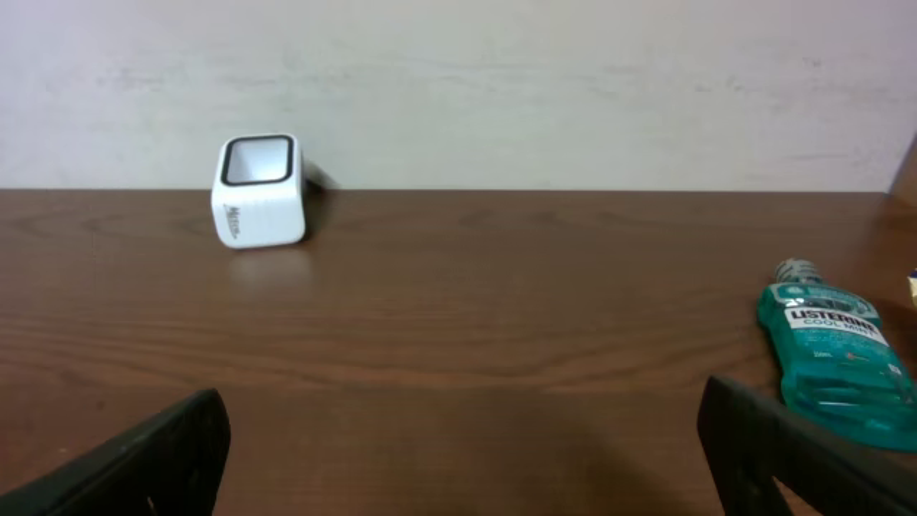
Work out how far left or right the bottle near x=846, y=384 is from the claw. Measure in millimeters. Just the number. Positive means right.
+238
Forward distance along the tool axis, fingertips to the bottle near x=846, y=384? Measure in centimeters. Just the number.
15.3
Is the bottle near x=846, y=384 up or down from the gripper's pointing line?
down
